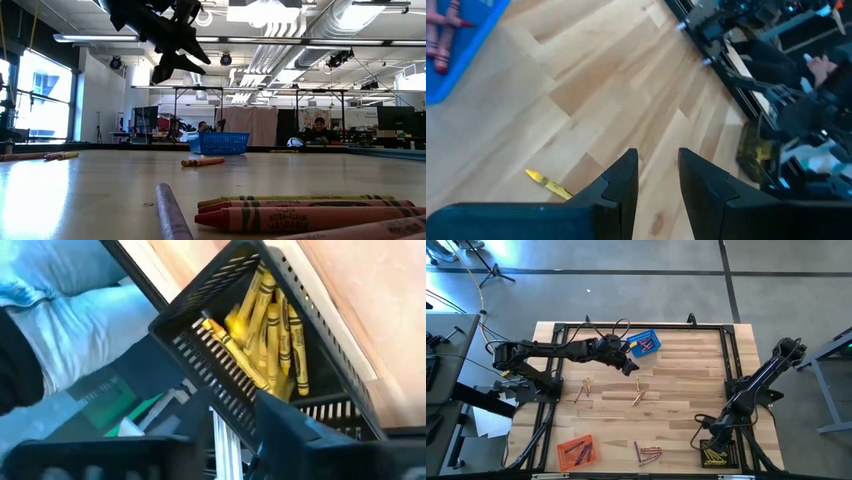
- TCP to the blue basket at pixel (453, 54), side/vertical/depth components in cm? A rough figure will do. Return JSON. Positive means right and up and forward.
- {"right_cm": -20, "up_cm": 5, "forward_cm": 12}
